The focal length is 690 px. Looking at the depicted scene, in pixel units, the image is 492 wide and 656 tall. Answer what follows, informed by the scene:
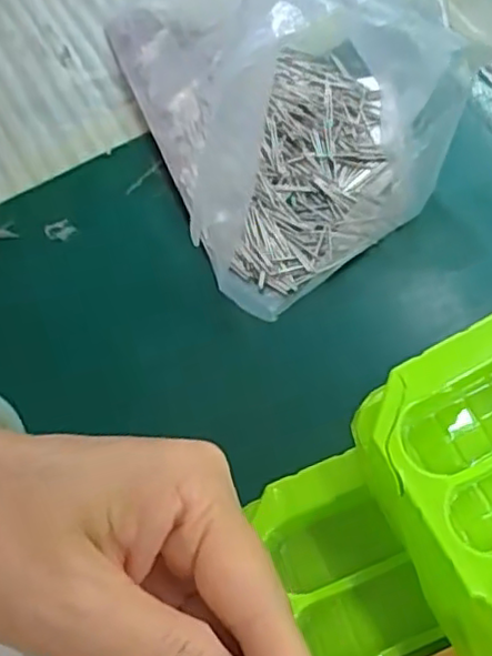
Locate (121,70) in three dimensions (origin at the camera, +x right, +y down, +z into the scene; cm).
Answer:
(-6.2, -13.4, 39.9)

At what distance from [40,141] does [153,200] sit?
7.4cm

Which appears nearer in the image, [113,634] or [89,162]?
[113,634]

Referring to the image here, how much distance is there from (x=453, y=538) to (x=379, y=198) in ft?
0.605

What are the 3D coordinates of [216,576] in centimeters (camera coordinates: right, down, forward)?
(-0.7, 6.2, 16.9)

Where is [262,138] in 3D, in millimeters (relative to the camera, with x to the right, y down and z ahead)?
(10, -92, 357)

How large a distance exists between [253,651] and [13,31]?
0.380 m

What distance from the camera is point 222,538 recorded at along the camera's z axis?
0.171 metres

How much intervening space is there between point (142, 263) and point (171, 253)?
0.051ft

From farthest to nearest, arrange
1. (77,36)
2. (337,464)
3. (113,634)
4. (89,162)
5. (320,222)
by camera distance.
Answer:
(77,36) > (89,162) > (320,222) > (337,464) > (113,634)

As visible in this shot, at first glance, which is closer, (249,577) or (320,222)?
(249,577)

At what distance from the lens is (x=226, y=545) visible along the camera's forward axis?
17.0cm

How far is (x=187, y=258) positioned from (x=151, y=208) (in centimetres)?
3.0

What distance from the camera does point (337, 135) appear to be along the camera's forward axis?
36.5cm

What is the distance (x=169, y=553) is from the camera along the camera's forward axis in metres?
0.173

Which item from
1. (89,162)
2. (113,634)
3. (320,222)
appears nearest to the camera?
(113,634)

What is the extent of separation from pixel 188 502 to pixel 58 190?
0.811 feet

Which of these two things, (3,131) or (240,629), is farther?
(3,131)

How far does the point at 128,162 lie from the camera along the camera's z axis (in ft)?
1.253

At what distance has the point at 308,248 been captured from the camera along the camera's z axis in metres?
0.340

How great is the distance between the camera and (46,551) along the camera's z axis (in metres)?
0.162

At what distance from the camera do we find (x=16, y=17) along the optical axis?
1.423 ft

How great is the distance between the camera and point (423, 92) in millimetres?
328
